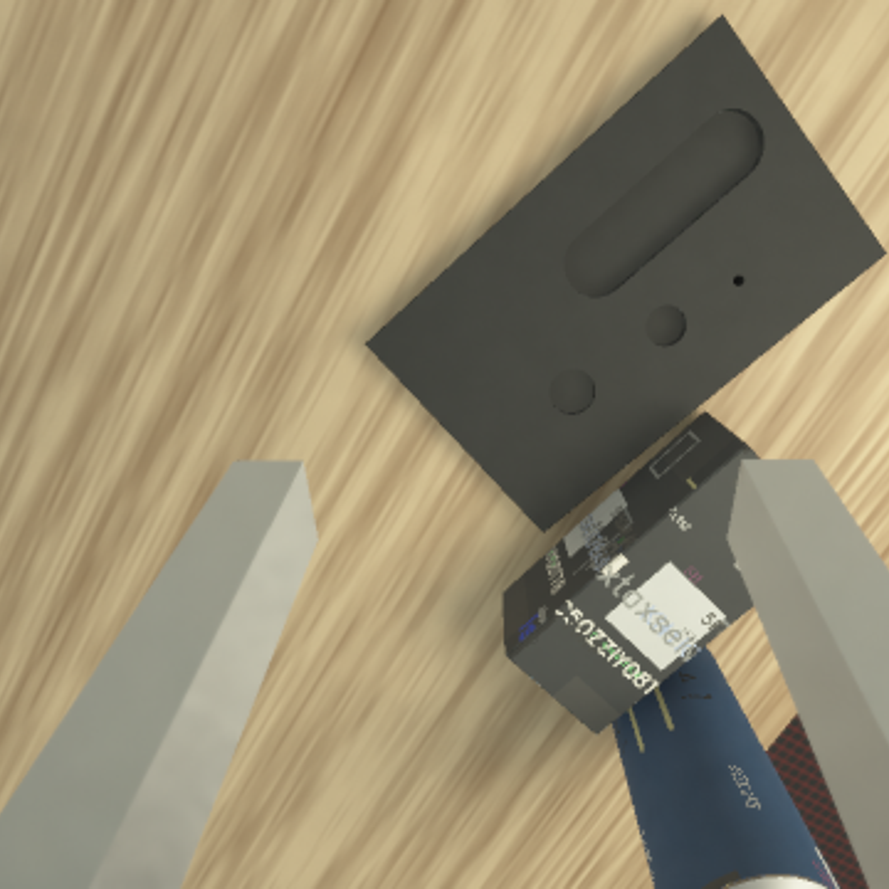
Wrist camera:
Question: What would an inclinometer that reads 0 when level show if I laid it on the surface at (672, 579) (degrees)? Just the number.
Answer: 0

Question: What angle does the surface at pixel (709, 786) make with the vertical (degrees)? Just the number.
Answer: 0

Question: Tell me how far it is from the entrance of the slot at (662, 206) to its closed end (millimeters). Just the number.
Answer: 6

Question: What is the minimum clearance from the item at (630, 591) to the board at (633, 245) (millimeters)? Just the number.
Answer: 7

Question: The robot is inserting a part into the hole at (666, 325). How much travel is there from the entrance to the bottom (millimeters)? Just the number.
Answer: 5

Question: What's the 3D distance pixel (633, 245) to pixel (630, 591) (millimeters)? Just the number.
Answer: 129

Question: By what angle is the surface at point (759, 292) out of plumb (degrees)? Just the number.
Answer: 90

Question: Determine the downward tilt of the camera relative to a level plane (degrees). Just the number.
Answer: 73

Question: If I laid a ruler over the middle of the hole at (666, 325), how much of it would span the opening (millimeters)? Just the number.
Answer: 16

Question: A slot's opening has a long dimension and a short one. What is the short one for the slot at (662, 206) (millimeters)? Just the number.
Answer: 25

